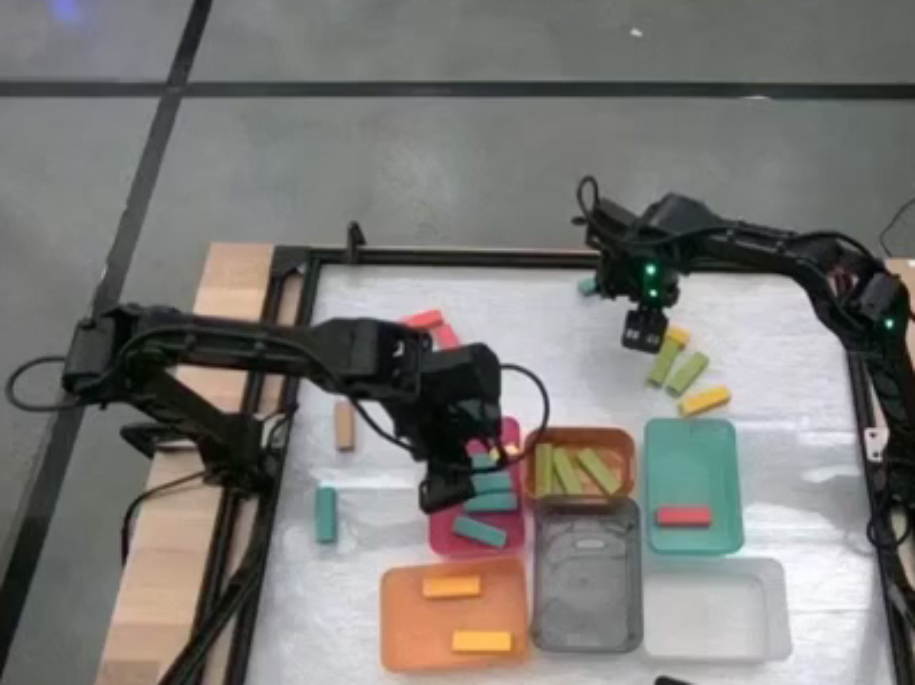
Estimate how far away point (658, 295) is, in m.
0.999
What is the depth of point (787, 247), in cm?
78.5
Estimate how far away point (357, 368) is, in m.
0.692
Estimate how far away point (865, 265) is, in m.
0.797
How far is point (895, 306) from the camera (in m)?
0.771
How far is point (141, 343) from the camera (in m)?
0.651
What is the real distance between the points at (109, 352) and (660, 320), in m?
0.664
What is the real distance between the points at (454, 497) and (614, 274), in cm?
41.1
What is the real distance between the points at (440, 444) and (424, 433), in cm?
2.6
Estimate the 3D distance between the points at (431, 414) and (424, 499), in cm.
9.1
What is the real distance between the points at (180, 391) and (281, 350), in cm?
20.1
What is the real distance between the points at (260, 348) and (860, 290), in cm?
61.2
